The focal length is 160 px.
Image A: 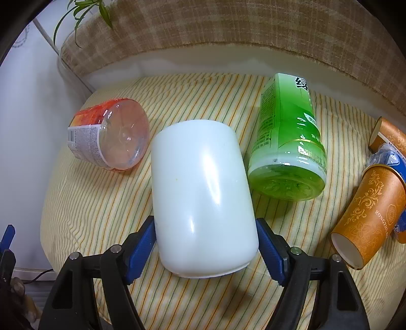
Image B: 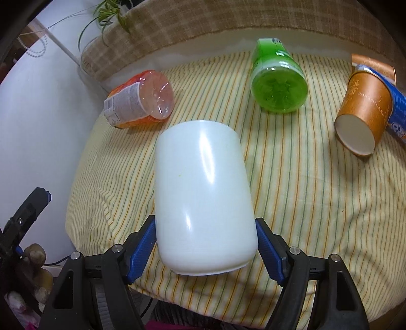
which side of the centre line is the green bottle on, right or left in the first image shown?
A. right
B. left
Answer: A
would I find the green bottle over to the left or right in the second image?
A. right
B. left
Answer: A
